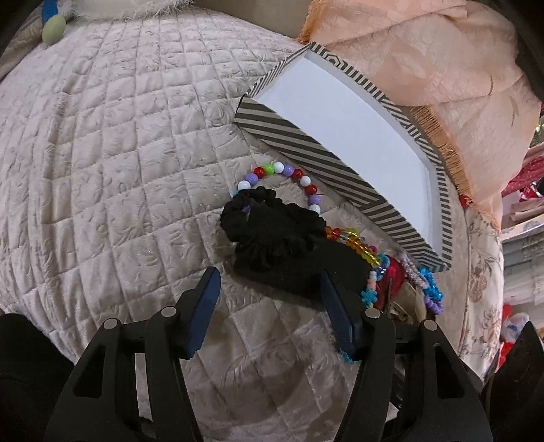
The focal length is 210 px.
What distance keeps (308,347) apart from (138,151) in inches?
7.92

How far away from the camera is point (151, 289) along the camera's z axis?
0.111 meters

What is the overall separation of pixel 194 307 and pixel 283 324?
8.2cm

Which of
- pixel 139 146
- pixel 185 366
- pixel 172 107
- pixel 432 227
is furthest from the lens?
pixel 432 227

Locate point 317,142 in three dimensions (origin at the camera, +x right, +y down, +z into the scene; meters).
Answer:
(0.037, -0.062, 0.151)

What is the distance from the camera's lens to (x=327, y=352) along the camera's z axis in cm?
14.4

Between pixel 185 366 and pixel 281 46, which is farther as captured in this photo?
pixel 281 46

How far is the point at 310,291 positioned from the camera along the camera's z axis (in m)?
0.128

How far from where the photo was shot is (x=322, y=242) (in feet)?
0.442

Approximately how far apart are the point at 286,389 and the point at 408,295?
5.83 inches

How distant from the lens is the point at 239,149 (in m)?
0.168

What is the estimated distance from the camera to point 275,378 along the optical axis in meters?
0.123

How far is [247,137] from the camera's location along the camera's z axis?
17.4cm

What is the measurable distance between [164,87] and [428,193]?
423 mm

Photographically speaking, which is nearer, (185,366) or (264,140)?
(185,366)

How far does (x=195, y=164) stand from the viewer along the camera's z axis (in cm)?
14.8

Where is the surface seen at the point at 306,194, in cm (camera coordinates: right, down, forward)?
(3.2, -2.5, 18.1)

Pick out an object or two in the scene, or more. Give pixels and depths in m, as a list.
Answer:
- black ruffled fabric scrunchie (272, 235): 0.123 m
